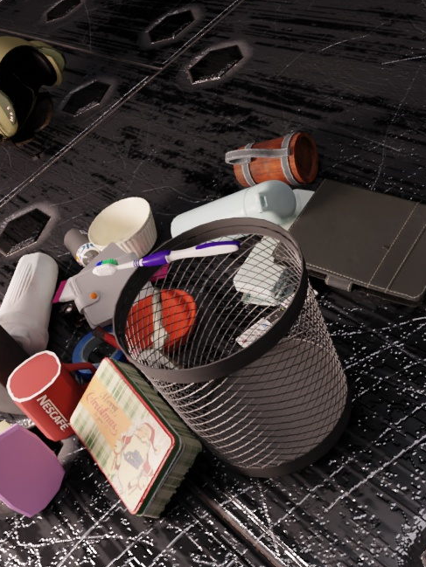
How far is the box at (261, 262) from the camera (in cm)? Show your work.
Opposite edges: (289, 187), (267, 306)
Physical span ≈ 17.4 cm
Span in the image = √((289 − 267)² + (306 − 187)²) = 121 px
Focal length ≈ 800 px
Depth = focal length × physical span / span in the image = 800 × 17.4 / 121 = 115.0 cm
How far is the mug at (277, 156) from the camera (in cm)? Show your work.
Opposite edges: (233, 174), (317, 153)
Physical span ≈ 13.6 cm
Span in the image = √((317 − 233)² + (174 − 153)²) = 87 px
Depth = focal length × physical span / span in the image = 800 × 13.6 / 87 = 125.1 cm
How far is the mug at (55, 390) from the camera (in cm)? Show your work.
Opposite edges: (76, 363), (53, 441)
Physical span ≈ 11.5 cm
Span in the image = √((76 − 53)² + (441 − 363)²) = 81 px
Depth = focal length × physical span / span in the image = 800 × 11.5 / 81 = 113.6 cm
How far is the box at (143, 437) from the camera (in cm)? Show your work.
Opposite edges: (87, 386), (176, 490)
Physical span ≈ 17.4 cm
Span in the image = √((176 − 87)² + (490 − 386)²) = 137 px
Depth = focal length × physical span / span in the image = 800 × 17.4 / 137 = 101.6 cm
